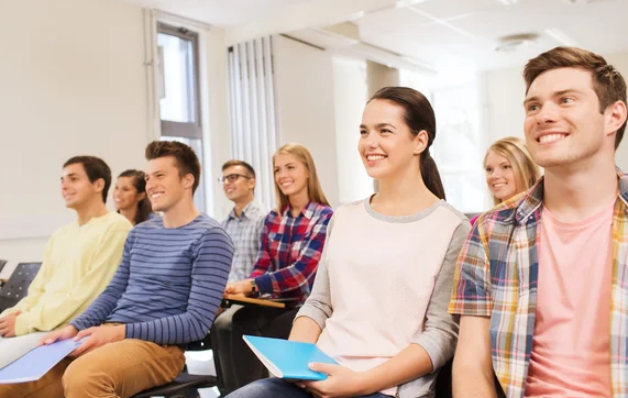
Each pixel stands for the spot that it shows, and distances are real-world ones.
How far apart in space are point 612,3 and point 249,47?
3.81 m

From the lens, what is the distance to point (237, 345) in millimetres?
2774

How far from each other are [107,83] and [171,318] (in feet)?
11.5

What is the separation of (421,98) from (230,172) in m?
2.35

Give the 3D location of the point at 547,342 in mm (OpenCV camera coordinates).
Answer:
(480, 296, 1198)

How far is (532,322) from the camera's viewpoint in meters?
1.18

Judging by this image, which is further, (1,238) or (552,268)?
(1,238)

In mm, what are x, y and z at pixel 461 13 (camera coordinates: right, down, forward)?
(1557, -1957, 6157)

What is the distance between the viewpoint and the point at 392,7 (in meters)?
5.38

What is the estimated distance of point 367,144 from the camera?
1619 millimetres

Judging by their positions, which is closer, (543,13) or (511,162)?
(511,162)

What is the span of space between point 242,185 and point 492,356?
2747 mm

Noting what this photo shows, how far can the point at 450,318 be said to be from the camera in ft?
4.68

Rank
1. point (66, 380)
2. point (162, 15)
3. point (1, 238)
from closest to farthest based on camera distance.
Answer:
point (66, 380), point (1, 238), point (162, 15)

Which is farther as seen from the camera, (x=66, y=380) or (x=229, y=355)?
(x=229, y=355)

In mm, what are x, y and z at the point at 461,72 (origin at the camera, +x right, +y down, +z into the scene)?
(2302, -1984, 9102)

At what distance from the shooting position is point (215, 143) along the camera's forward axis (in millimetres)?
6147

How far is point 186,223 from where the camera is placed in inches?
91.8

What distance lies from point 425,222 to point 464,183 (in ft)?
28.0

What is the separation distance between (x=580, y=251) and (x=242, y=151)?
530cm

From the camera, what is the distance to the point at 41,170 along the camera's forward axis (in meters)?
4.51

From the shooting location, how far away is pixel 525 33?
7.03 m

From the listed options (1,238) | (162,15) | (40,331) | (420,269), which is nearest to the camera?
(420,269)
